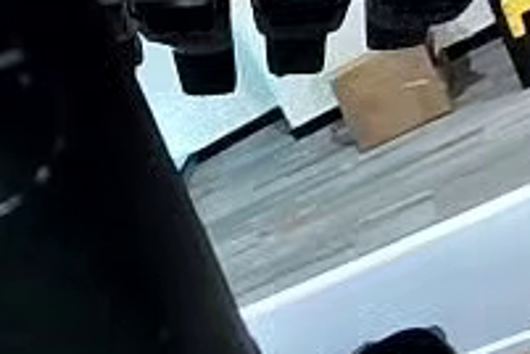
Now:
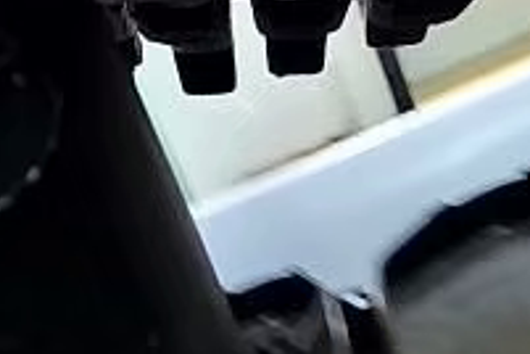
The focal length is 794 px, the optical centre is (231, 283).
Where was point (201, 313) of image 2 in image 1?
on the gripper
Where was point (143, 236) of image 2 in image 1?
on the gripper
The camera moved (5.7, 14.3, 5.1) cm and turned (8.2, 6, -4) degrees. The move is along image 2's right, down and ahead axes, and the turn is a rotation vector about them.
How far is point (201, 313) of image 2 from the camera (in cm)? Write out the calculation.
Same point in image 1: it moves with the camera, so can't triangulate
Estimated depth ~ 6.7 cm
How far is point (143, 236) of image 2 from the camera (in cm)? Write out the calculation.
Same point in image 1: it moves with the camera, so can't triangulate
Estimated depth ~ 6.1 cm
